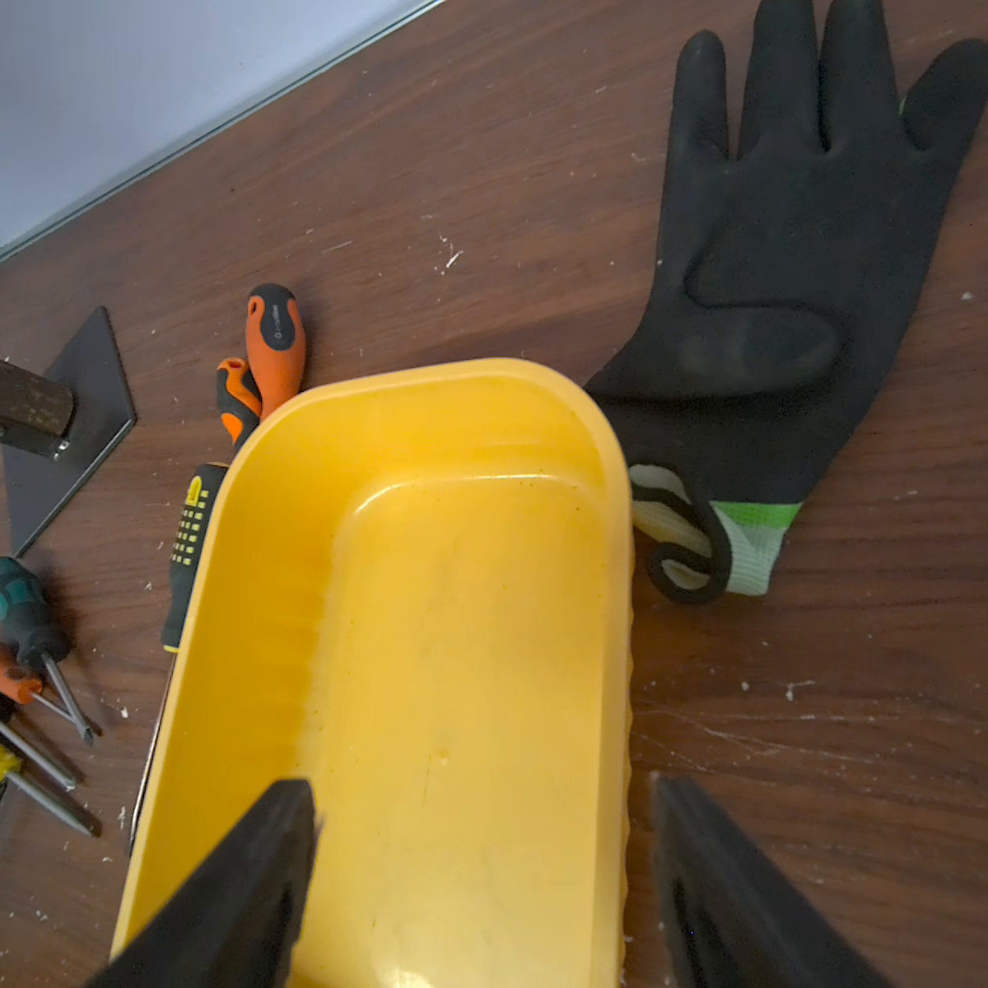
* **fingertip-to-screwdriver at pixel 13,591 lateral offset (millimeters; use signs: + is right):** -308
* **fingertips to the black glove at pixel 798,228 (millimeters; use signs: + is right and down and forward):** [113, -80, 153]
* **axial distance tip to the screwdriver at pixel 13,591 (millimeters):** 241
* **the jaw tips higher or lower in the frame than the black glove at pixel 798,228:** lower
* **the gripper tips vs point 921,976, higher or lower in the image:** higher
